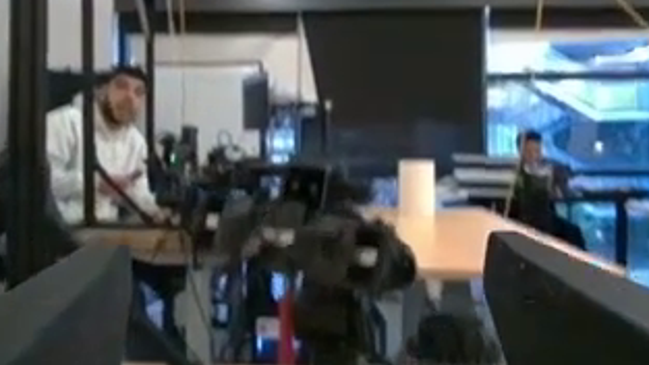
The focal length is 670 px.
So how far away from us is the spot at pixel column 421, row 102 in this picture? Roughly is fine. 179 in
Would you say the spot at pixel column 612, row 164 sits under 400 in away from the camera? Yes
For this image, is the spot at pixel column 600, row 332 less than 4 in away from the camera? Yes
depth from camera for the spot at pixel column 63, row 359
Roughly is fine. 3 in
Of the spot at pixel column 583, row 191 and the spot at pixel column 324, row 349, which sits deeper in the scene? The spot at pixel column 583, row 191
